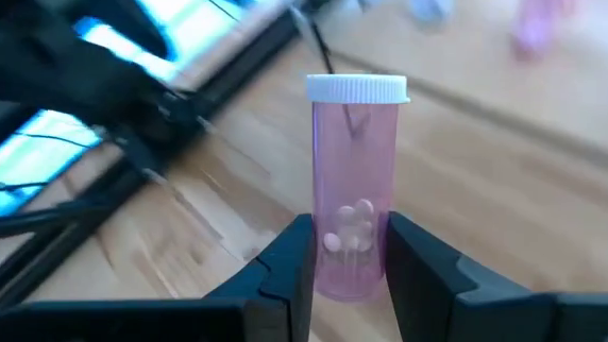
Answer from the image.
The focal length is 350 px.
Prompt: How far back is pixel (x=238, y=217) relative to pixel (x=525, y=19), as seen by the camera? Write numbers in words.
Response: eighteen centimetres

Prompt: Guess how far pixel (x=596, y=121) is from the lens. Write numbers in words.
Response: twenty centimetres

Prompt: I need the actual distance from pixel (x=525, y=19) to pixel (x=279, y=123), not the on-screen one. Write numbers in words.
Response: thirty-two centimetres

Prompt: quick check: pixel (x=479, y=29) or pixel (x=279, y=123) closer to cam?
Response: pixel (x=479, y=29)

